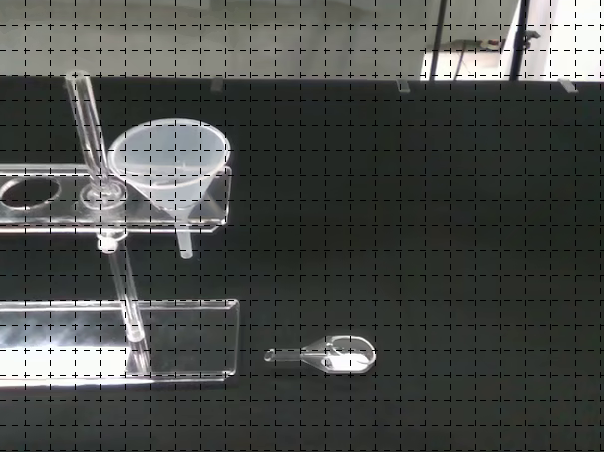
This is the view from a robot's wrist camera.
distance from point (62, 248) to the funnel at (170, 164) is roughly 28.4 centimetres
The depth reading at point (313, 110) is 96.1 centimetres.
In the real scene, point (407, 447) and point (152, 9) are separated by 105.0 centimetres, point to point.
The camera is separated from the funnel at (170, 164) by 49.1 centimetres.
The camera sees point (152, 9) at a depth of 126.8 centimetres.
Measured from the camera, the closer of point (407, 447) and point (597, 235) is point (407, 447).
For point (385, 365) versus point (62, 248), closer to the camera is point (385, 365).
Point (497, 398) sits 57.2 centimetres from the camera.
